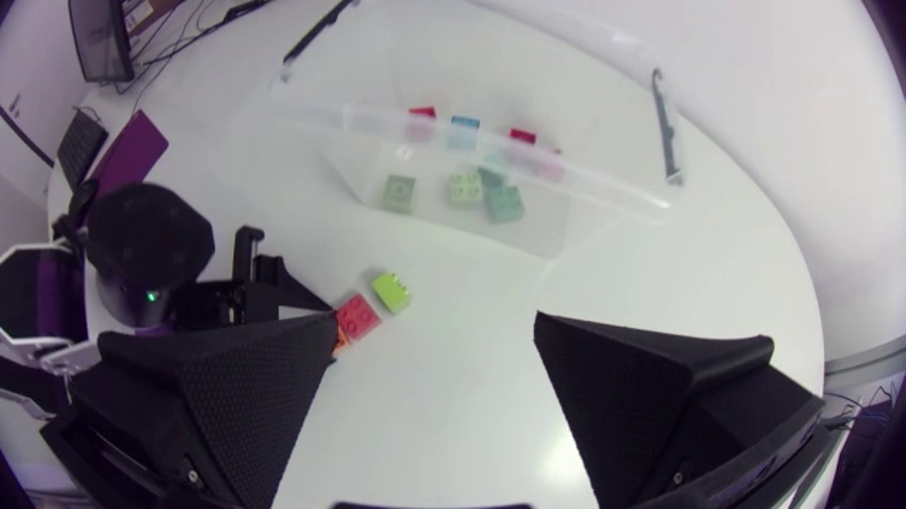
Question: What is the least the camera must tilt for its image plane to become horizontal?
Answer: Around 19°.

